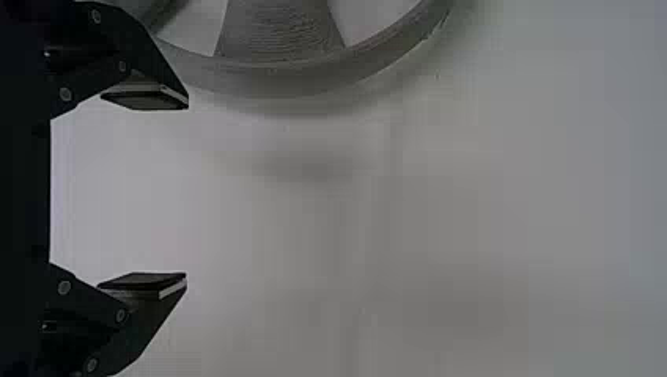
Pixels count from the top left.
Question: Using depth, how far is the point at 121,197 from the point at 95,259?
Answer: 4.8cm

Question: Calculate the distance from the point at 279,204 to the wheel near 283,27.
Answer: 12.1cm

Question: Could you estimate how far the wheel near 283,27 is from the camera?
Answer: 22.8cm

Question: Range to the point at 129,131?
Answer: 24.2cm

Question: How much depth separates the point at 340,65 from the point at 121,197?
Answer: 3.4cm

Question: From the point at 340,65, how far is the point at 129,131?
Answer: 15.8cm

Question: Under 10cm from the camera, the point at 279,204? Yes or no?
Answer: no

